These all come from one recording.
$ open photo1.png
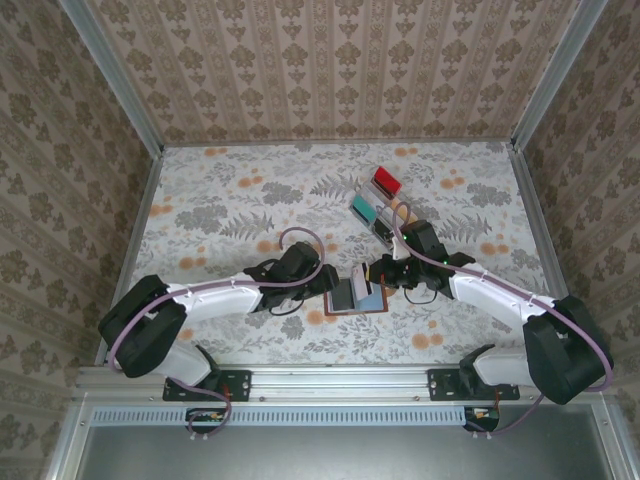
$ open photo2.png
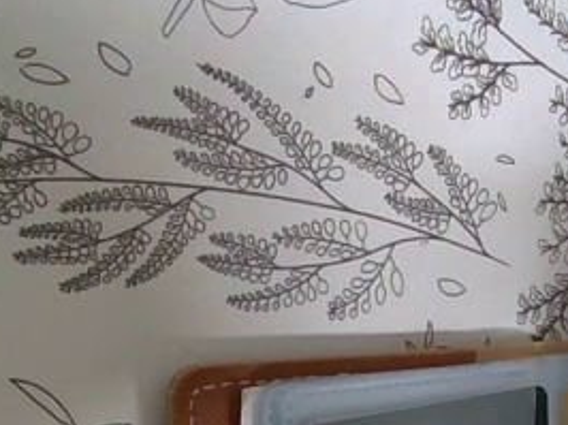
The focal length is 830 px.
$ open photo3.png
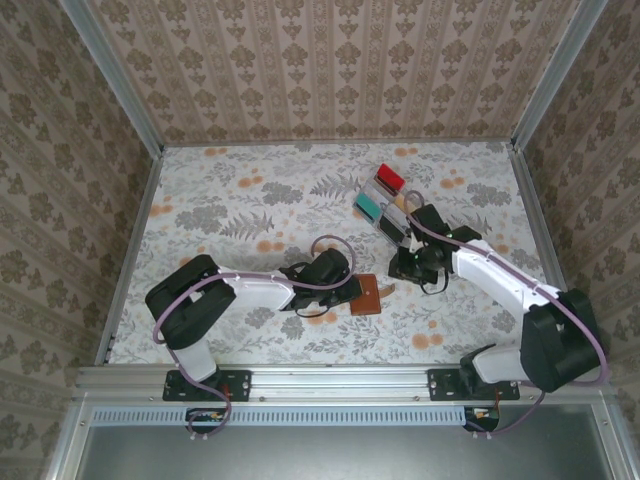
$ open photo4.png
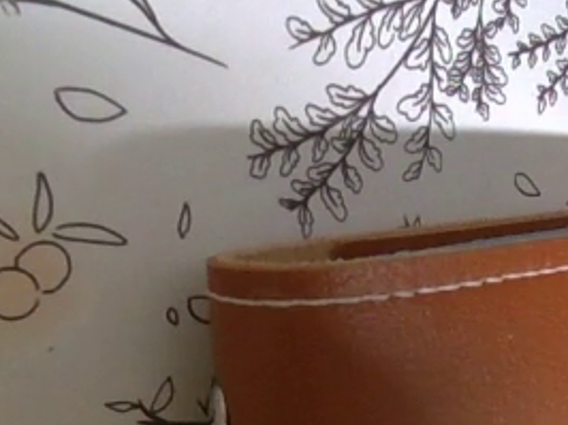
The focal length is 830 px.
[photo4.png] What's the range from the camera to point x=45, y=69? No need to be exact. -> 78 mm
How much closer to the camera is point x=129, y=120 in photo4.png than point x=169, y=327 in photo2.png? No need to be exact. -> 42 mm
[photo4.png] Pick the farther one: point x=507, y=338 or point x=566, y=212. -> point x=566, y=212
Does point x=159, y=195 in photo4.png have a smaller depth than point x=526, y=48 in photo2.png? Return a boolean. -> true
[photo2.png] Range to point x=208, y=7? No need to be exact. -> 131 mm
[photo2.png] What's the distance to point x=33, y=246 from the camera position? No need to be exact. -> 116 mm
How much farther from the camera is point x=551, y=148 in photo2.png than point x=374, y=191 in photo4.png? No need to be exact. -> 66 mm
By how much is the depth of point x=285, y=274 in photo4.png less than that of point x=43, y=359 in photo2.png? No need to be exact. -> 42 mm
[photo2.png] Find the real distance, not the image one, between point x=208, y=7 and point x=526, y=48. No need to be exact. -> 66 mm
